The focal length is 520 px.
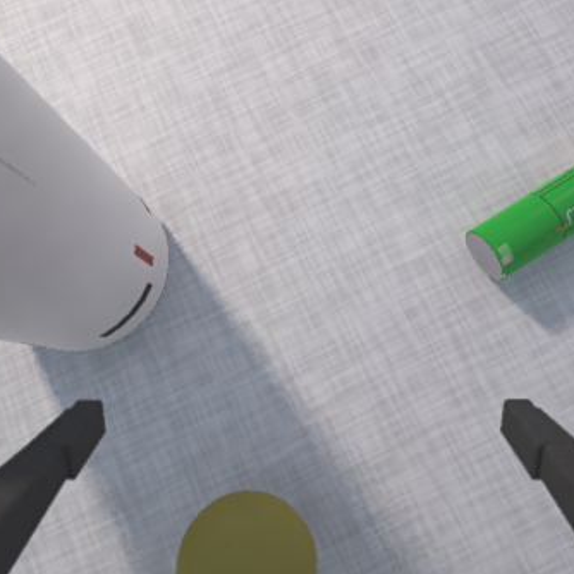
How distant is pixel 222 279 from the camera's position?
0.656 ft

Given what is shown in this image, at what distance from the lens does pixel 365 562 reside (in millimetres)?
177

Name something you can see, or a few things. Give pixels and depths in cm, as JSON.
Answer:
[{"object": "battery", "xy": [569, 203], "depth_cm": 17.4}, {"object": "ball", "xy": [246, 569], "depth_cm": 14.0}]

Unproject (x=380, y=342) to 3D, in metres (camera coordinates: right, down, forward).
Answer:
(0.034, 0.020, 0.191)

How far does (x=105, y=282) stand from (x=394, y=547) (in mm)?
128

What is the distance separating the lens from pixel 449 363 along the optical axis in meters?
0.19

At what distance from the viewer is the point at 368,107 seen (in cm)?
20.9

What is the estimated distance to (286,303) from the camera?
19.6cm

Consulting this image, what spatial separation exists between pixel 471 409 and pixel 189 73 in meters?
0.17

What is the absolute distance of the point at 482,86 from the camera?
8.15 inches

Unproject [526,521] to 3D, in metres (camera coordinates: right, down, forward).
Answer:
(0.081, 0.079, 0.175)

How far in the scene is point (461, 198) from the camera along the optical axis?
0.652 ft

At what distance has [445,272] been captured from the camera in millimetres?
194
